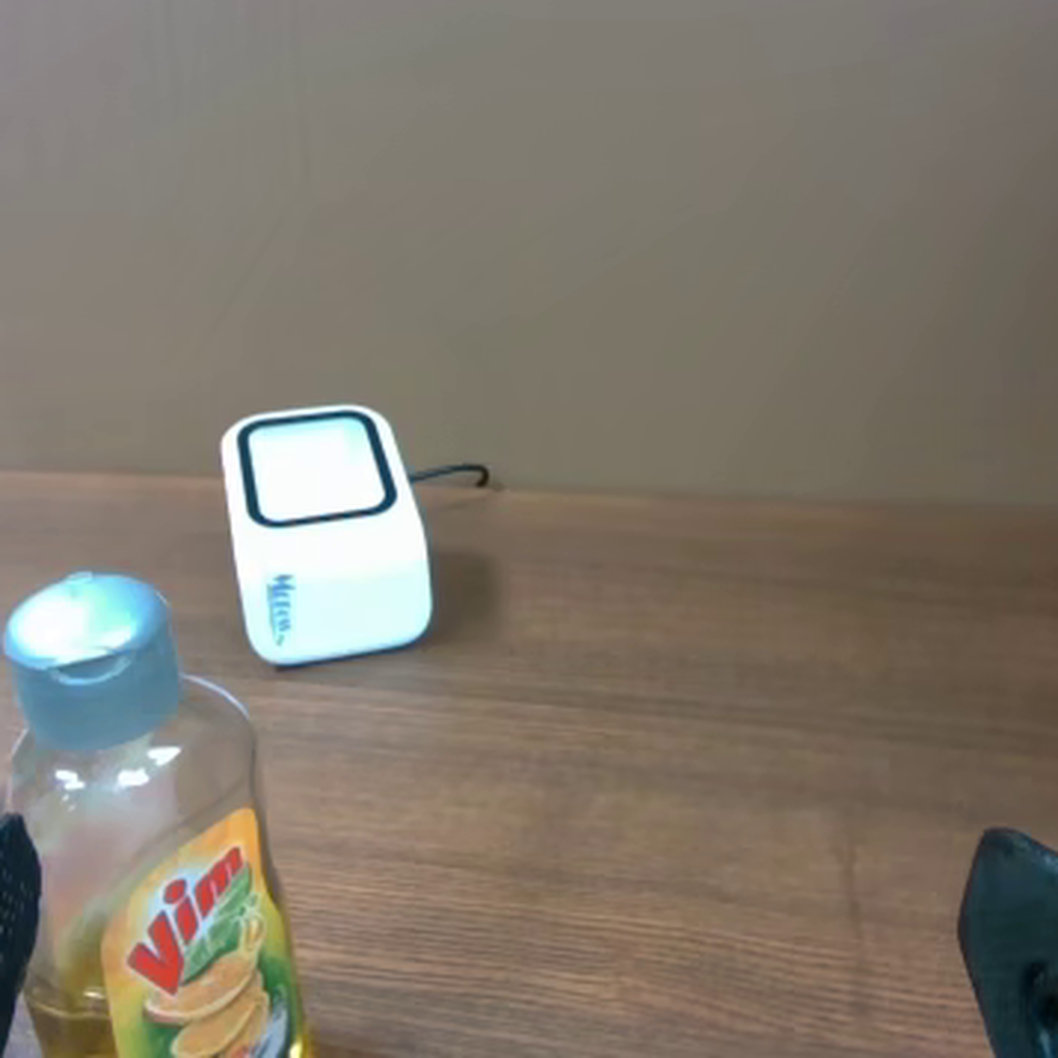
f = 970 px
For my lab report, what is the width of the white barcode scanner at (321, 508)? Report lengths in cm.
Close to 8.7 cm.
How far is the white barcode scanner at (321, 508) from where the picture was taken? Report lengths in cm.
The white barcode scanner at (321, 508) sits about 46.4 cm away.
